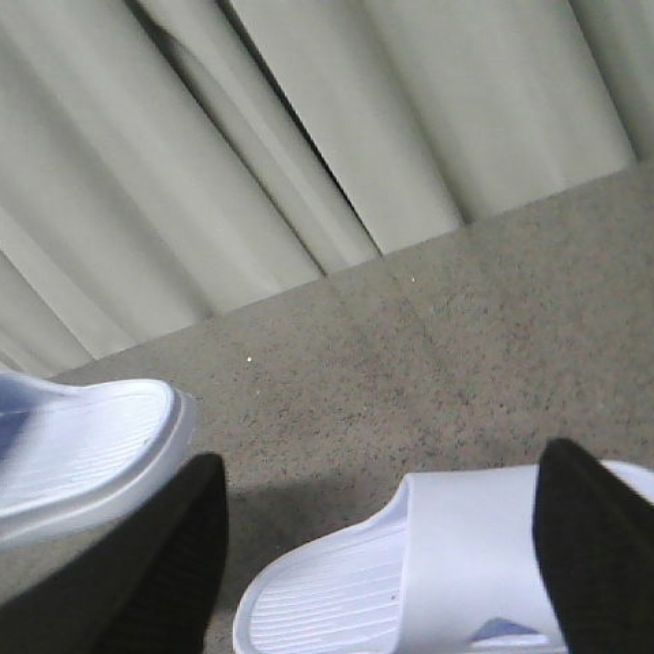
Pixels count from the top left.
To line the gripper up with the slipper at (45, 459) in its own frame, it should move 0.176 meters left and 0.127 meters down.
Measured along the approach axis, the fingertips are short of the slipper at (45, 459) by 0.210 meters.
